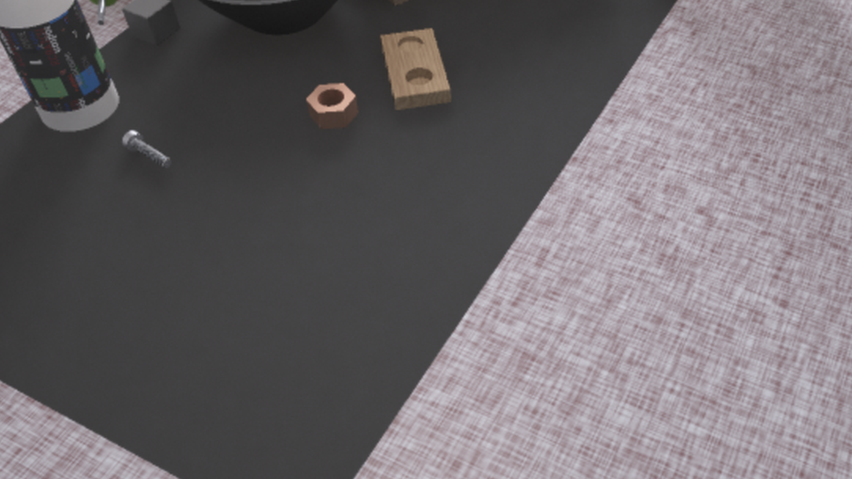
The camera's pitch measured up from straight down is 41°.
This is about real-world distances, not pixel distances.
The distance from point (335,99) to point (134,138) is 11.9 centimetres.
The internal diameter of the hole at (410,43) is 1.7 centimetres.
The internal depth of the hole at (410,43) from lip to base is 0.4 centimetres.
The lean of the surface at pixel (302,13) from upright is 37°.
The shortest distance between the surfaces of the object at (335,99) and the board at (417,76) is 2.3 centimetres.
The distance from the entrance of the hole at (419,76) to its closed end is 0.8 centimetres.
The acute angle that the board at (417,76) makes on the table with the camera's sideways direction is 80°.
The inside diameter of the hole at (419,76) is 1.7 centimetres.
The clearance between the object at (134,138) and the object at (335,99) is 8.5 centimetres.
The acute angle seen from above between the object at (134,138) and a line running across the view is 41°.
